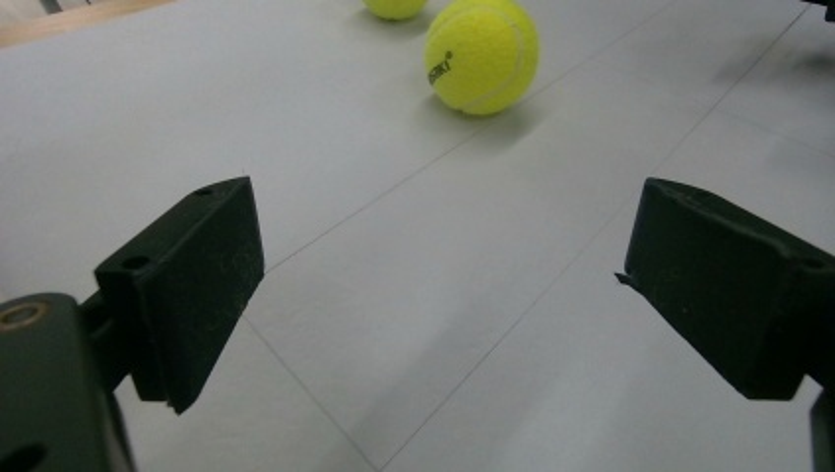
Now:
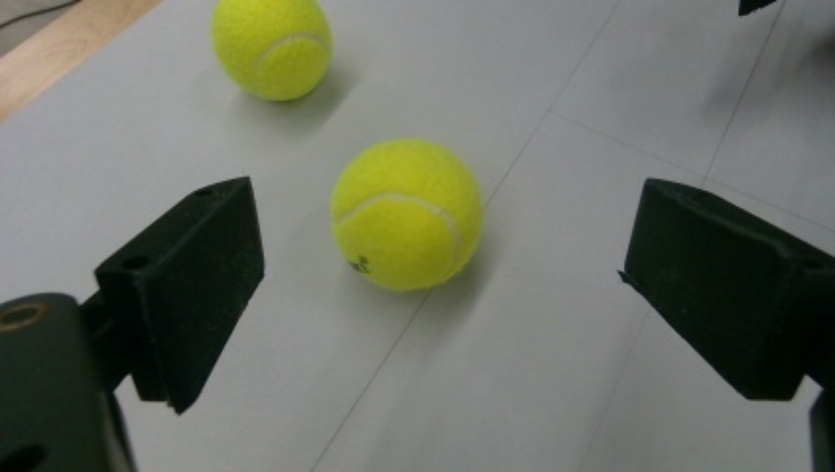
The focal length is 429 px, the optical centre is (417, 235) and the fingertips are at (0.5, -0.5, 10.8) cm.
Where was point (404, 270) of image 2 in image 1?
[479, 65]
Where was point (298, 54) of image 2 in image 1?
out of view
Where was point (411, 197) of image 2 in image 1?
[492, 9]
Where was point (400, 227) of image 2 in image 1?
[482, 26]
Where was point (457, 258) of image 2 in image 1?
[517, 76]
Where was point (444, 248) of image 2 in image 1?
[510, 53]
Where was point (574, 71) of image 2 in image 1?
[614, 41]
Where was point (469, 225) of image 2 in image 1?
[532, 47]
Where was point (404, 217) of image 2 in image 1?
[485, 20]
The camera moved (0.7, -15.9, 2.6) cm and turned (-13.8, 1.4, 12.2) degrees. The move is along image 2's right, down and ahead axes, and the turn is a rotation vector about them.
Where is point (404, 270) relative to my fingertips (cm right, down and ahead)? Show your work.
In image 1: (479, 65)
Lens distortion: small
Without the rotation = (479, 65) rotated by (13.8, -1.4, -12.2) degrees = (422, -79)
Disparity in y = -79 - 270 = -349 px
Pixels from centre = -79 - 235 = -314 px
Depth = (focal length · move down - pixels from centre · move ahead) / disparity = (429 · (-15.9) - (-314) · 2.6) / (-349) = (-6821.1 - (-816.4)) / (-349) = -6004.7 / (-349) = 17.2 cm
Right of the camera = (x - centre x) · depth / focal length = (404 - 417) · 17.2 / 429 = -0.5 cm
Down from the camera = (y - centre y) · depth / focal length = (270 - 235) · 17.2 / 429 = 1.4 cm
Offset = (right, down, depth) - fingertips = (-0.5, 1.4, 17.2) - (0.5, -0.5, 10.8) = (-1.0, 1.9, 6.4) cm
Is that point where the fingertips would close? no
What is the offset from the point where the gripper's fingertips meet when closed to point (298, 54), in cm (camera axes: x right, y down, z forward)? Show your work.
In image 1: out of view, so can't triangulate
Depth by eye ≈ 23.2 cm
Right of the camera = (x - centre x) · depth / focal length = (298 - 417) · 23.2 / 429 = -6.4 cm
Down from the camera = (y - centre y) · depth / focal length = (54 - 235) · 23.2 / 429 = -9.8 cm
Offset = (right, down, depth) - fingertips = (-6.4, -9.8, 23.2) - (0.5, -0.5, 10.8) = (-6.9, -9.3, 12.4) cm
Is that point where the fingertips would close? no
